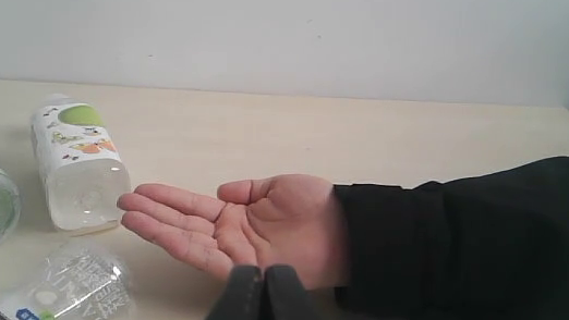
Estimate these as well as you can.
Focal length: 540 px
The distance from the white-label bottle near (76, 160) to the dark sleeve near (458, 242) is 28 cm.
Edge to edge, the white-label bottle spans 6 cm.
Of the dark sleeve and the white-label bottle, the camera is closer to the dark sleeve.
